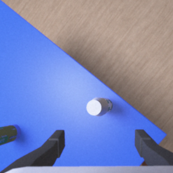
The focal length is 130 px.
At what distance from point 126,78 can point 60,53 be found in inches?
35.85

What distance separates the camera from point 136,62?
1199 mm

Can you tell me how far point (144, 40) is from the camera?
3.928ft

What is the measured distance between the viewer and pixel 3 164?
45.9 cm

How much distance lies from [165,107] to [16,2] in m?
2.153

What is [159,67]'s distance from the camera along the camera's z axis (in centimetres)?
112.7

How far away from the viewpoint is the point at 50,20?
157.3cm

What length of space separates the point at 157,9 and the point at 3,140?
1507 millimetres

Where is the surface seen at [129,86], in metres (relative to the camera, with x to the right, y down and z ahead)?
(0.414, -0.002, 1.196)

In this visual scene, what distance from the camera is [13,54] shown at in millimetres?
500

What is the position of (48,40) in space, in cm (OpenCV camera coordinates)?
(-12.9, -15.8, 45.9)

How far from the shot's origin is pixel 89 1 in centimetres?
143.5

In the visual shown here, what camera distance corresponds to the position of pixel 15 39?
50.5 centimetres

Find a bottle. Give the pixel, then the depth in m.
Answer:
(98, 107), 0.249 m
